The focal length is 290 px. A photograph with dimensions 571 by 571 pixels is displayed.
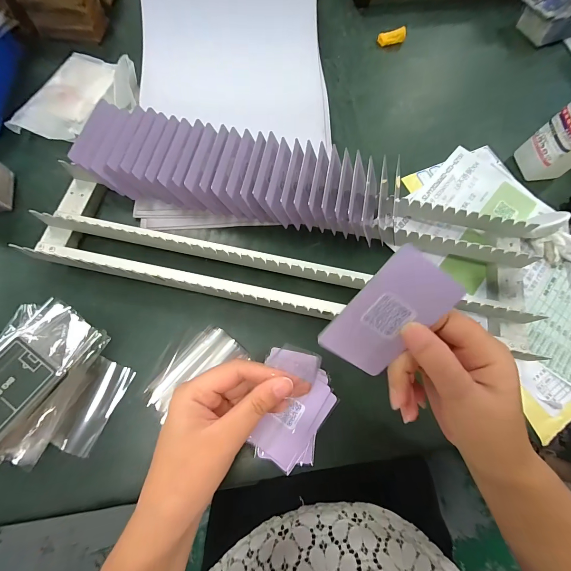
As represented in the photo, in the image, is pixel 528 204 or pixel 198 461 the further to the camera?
pixel 528 204

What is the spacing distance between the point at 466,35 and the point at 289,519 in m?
0.800

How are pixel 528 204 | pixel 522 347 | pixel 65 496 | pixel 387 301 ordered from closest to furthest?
pixel 387 301 < pixel 65 496 < pixel 522 347 < pixel 528 204

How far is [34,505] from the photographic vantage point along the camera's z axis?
0.266 m

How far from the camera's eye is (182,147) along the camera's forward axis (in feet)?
0.996

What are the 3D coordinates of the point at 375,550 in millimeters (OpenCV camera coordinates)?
(99, 294, 316)

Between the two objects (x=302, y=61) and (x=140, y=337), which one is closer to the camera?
(x=140, y=337)

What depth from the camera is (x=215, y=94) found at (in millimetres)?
415

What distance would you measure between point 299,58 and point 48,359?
19.59 inches

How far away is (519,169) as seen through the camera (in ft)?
1.342

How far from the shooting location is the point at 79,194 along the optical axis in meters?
0.351

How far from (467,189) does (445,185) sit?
1.20 inches

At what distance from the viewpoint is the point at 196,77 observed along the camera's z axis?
414mm

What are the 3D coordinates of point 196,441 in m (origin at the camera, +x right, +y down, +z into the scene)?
(-0.058, 0.103, 0.188)

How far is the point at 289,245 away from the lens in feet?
1.193

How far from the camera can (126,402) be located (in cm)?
29.8

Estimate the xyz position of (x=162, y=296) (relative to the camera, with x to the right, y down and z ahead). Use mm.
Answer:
(-142, 13, 329)

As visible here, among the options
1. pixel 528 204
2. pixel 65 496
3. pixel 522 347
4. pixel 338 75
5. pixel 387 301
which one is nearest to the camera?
pixel 387 301

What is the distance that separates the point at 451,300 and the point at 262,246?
0.230m

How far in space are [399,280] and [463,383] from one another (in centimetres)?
7.1

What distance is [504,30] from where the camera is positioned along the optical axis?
1.647 feet

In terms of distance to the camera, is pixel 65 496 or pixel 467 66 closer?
pixel 65 496

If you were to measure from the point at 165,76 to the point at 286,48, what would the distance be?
18.3 centimetres
